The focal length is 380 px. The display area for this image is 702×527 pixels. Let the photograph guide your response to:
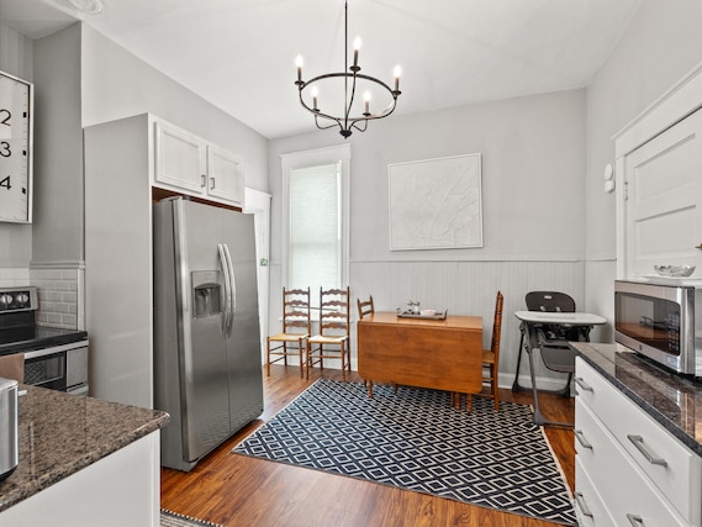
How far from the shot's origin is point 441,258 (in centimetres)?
398

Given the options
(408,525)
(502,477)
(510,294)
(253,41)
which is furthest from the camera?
(510,294)

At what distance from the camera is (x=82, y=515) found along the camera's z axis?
2.28 ft

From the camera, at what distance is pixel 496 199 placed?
149 inches

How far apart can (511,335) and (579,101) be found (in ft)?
7.37

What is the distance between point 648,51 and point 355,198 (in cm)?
268

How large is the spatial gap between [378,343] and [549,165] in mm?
2315

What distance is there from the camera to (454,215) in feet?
12.8

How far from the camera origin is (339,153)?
438 centimetres

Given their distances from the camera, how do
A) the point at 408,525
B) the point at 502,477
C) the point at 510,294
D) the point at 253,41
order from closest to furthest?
the point at 408,525 → the point at 502,477 → the point at 253,41 → the point at 510,294

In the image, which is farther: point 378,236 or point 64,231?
point 378,236

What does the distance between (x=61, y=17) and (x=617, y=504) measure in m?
3.75

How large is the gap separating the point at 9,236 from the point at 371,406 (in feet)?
9.49

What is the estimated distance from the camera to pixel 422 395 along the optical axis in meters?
3.52

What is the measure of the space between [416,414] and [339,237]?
6.79ft

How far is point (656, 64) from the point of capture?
229cm

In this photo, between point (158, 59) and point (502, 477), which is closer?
point (502, 477)

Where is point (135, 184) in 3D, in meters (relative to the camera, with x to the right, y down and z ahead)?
(-1.30, -0.47, 2.28)

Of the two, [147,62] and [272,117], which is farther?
[272,117]

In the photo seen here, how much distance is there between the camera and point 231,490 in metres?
2.07

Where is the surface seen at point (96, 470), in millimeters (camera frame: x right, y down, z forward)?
(-484, 394, 718)

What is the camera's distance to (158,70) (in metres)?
3.10

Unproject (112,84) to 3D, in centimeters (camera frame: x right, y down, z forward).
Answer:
(-170, -128, 270)
